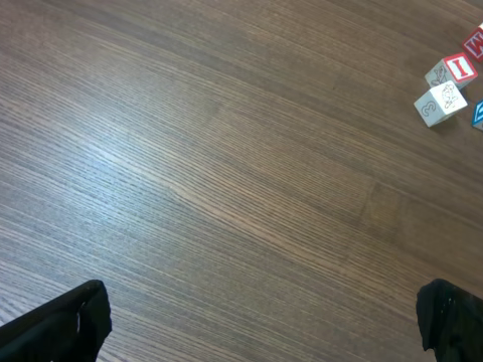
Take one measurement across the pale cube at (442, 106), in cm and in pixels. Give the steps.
Real span ≈ 3.3 cm
Edge pixels: (430, 88), (449, 117)
Span in the image = √((449 - 430)² + (117 - 88)²) = 35 px
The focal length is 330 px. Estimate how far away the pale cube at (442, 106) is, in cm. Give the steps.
Depth = focal length · real span / span in the image = 330 · 3.3 / 35 = 31.1 cm
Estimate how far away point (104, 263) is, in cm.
25.0
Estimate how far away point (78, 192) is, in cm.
26.1
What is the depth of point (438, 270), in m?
0.29
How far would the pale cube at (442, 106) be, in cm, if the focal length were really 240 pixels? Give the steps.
Depth = focal length · real span / span in the image = 240 · 3.3 / 35 = 22.6 cm
